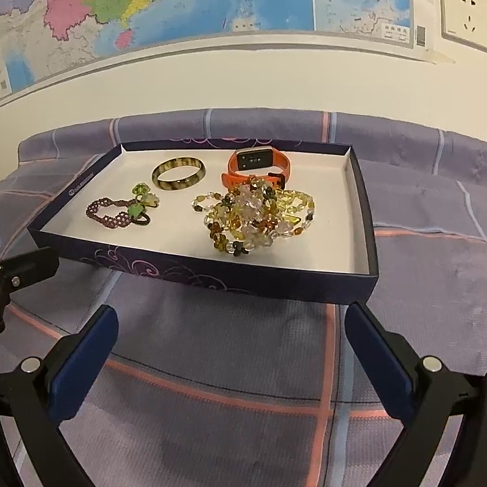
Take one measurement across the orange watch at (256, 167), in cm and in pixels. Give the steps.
Physical size: about 6.7 cm
Edge pixels: (227, 167), (289, 167)
Size in pixels = 289 - 227 = 62 px
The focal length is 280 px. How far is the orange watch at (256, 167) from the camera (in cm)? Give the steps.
Depth = focal length * physical size / size in pixels = 280 * 6.7 / 62 = 30.3 cm
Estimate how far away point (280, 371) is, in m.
0.140
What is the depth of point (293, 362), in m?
0.143
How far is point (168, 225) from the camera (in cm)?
24.9
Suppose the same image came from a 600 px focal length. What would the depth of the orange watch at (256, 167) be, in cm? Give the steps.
Depth = focal length * physical size / size in pixels = 600 * 6.7 / 62 = 64.8 cm
